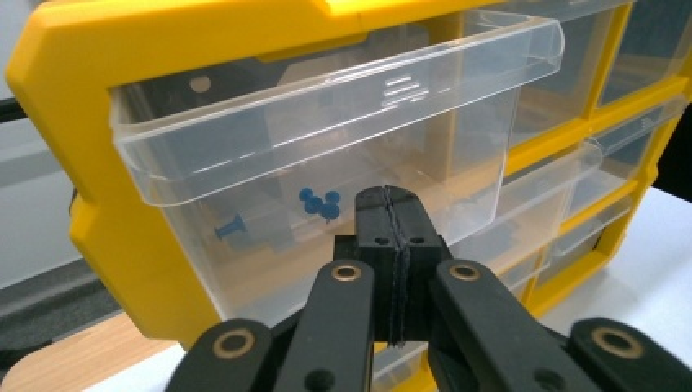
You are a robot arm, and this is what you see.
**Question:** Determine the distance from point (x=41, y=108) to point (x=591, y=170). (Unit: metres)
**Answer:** 0.261

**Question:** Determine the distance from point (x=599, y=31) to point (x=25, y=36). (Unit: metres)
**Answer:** 0.239

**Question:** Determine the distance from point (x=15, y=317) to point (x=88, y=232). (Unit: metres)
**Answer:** 1.613

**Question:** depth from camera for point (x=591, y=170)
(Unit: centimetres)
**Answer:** 21.9

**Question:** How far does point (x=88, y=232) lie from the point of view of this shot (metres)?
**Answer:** 0.094

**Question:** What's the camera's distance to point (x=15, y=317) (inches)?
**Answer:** 48.0

